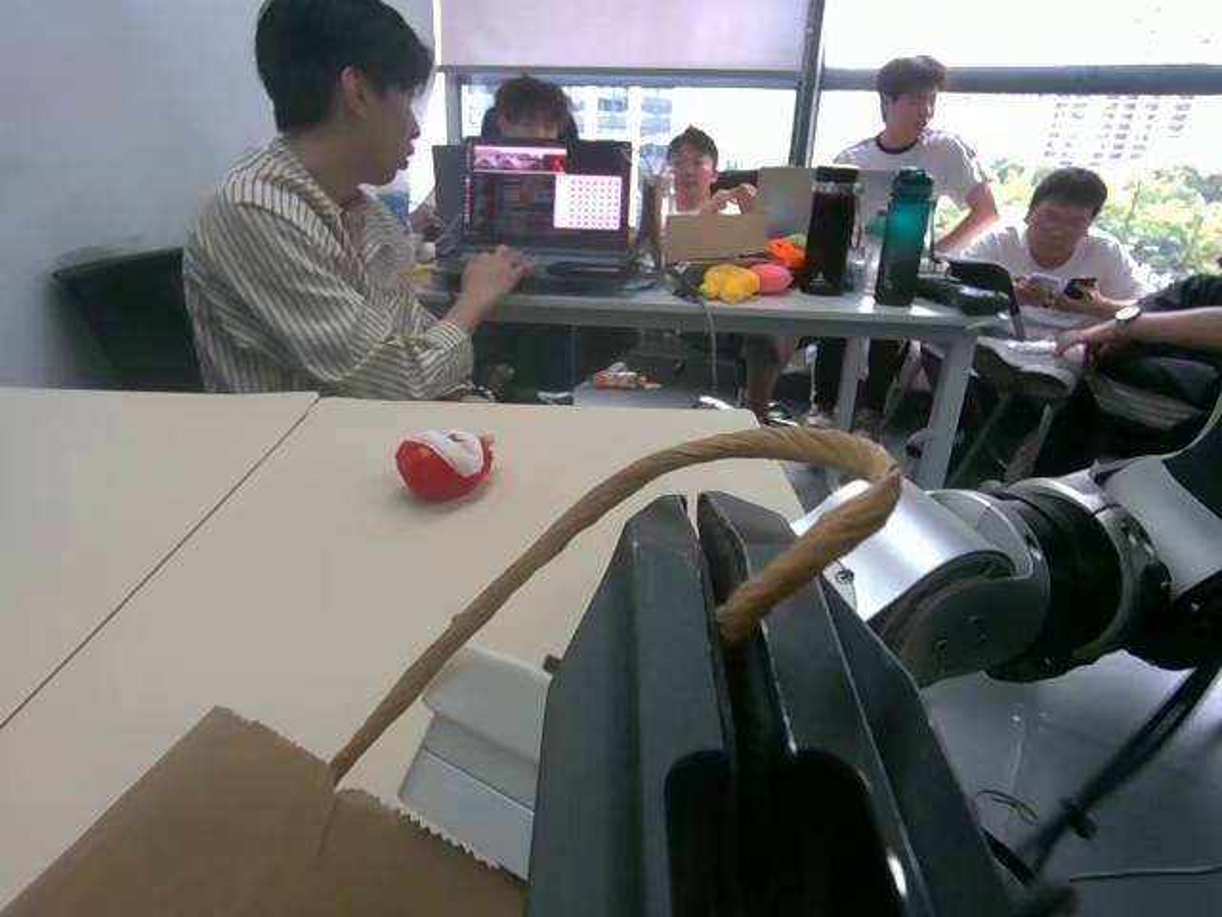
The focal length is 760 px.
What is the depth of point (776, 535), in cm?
7.8
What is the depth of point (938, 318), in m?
1.134
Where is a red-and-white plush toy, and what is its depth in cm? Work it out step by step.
Location: (443, 463)
Opposite edges: (398, 465), (491, 465)
Span in the image = 491 - 398 = 93 px
True span ≈ 6.5 cm
Distance from the camera = focal length · true span / span in the image = 760 · 6.5 / 93 = 53.1 cm
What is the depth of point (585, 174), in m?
1.227
